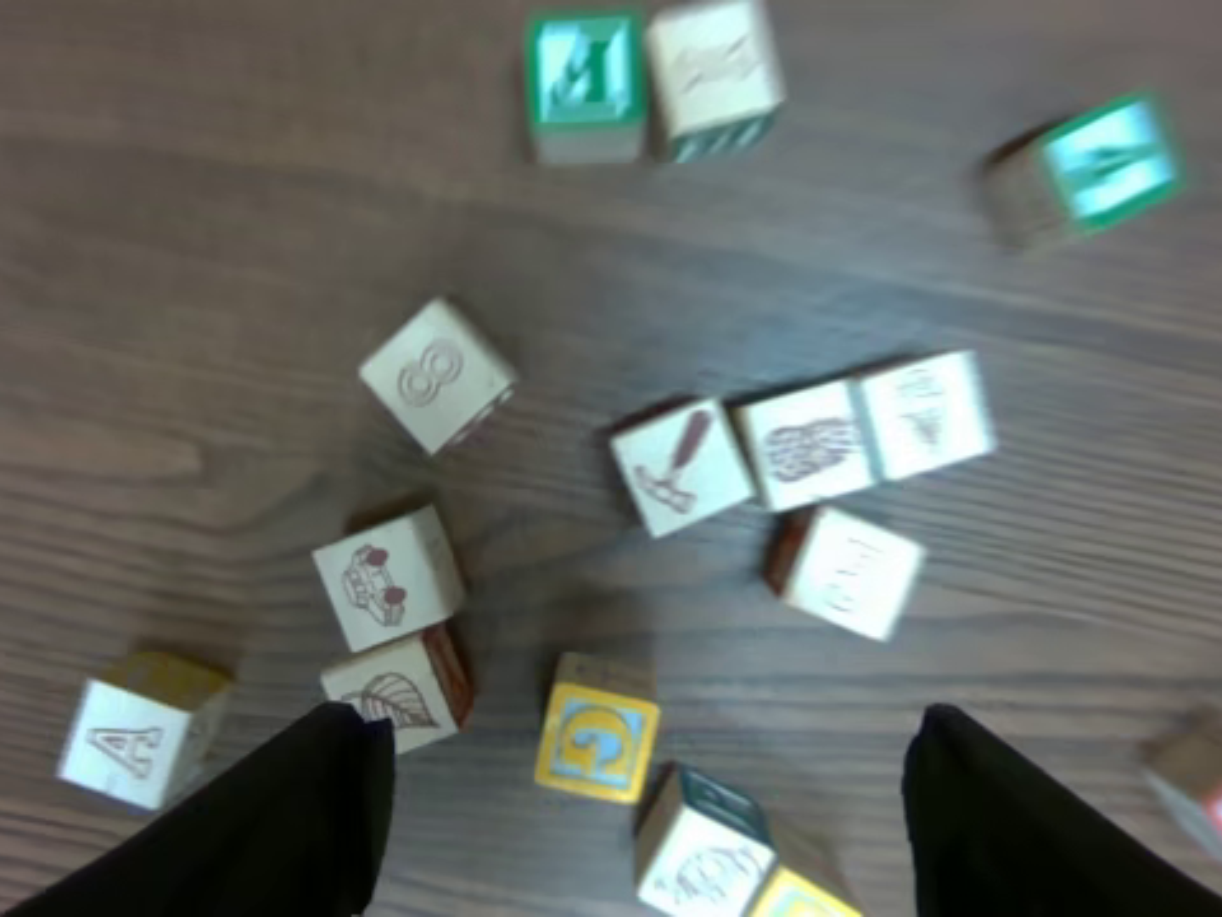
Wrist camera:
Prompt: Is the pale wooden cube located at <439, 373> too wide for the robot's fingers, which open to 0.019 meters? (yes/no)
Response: yes

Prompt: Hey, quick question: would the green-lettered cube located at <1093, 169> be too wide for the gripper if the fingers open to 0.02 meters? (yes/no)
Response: yes

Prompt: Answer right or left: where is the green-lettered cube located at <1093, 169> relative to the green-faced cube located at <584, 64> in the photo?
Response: right

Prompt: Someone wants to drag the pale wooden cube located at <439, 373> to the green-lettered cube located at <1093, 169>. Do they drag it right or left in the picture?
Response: right

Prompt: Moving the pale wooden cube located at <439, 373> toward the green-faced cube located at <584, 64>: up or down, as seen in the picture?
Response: up

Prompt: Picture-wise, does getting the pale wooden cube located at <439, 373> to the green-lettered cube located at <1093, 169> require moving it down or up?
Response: up

